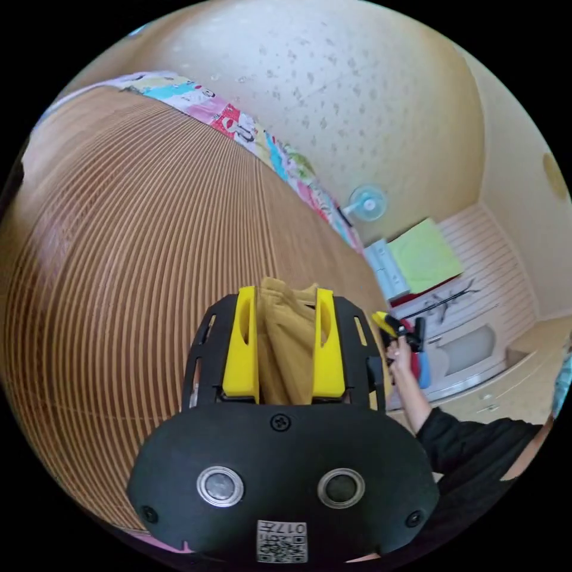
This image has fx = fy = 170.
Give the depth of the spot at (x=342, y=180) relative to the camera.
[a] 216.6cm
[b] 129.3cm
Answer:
[b]
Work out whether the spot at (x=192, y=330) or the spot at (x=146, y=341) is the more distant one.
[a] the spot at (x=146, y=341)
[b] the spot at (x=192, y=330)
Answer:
[b]
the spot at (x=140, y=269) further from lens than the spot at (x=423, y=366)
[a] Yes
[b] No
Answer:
[b]
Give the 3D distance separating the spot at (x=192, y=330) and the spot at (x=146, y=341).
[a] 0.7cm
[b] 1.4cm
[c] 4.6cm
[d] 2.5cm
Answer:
[c]
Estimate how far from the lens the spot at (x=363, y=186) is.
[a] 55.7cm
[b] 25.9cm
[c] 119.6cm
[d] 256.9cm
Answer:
[c]
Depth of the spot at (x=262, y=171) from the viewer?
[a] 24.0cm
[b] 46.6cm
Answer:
[b]
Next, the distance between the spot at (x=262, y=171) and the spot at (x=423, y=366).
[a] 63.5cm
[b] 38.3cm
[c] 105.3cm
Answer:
[c]
